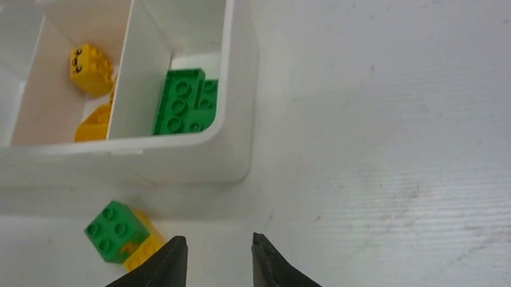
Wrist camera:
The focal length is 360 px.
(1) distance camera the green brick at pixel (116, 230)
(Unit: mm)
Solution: 242 mm or so.
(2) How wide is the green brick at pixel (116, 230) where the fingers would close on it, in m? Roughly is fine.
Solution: About 0.03 m across.
